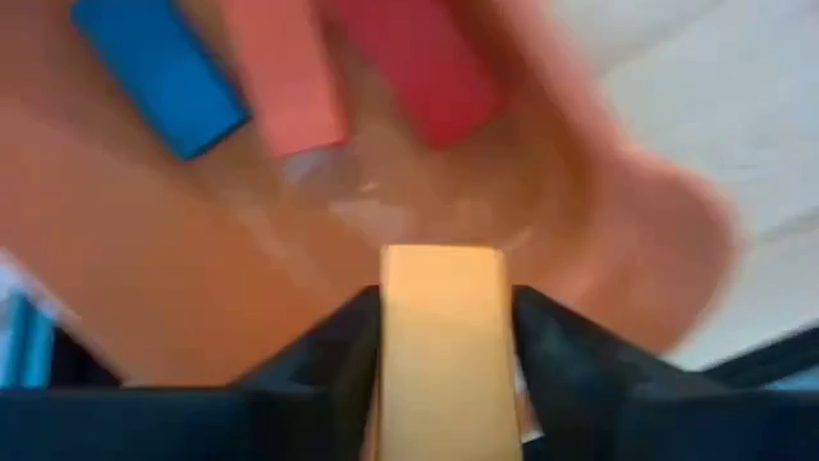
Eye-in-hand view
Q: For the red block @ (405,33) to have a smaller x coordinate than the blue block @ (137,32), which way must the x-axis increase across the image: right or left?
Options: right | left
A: left
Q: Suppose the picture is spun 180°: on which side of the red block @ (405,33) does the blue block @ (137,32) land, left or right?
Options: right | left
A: right
